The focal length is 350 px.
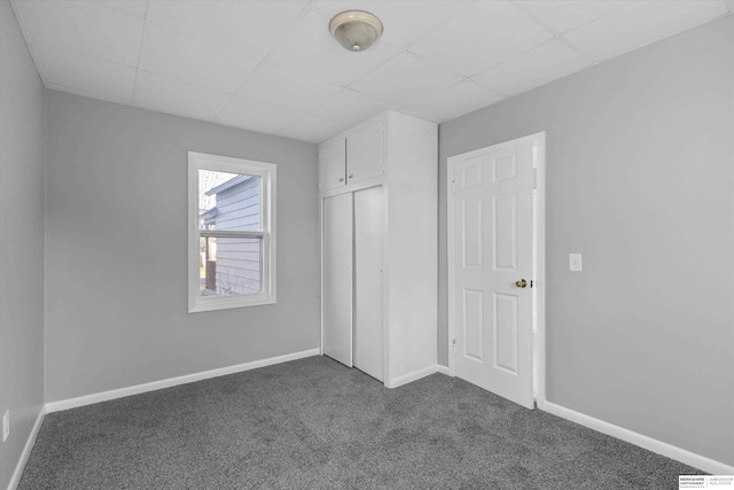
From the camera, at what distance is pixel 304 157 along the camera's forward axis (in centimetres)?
400

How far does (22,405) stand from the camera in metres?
2.03

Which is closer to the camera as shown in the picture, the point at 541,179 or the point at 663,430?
the point at 663,430

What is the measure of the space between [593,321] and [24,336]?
3600 mm

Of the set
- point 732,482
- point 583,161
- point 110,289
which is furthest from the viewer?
point 110,289

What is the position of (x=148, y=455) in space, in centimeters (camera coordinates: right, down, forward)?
(-132, 127, 212)

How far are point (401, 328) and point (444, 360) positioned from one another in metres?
0.59

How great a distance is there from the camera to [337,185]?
378 cm

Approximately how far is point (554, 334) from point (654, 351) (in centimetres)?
59

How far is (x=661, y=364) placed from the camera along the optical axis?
2.09 metres

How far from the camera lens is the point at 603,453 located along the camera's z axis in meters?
2.09

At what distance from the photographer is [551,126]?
2609 millimetres

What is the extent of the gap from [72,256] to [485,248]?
3.34 meters

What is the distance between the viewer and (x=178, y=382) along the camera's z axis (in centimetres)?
320

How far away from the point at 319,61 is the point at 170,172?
1814 mm

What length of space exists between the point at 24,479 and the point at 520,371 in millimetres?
3197

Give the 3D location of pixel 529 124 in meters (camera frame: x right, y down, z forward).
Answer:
(1.26, -0.94, 2.73)

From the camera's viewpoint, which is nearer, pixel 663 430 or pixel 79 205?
pixel 663 430

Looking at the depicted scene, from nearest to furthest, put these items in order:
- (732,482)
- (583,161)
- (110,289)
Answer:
(732,482)
(583,161)
(110,289)

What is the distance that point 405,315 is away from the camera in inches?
128

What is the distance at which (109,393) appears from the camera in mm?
2887

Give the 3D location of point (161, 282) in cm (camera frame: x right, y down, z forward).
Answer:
(-184, 34, 314)
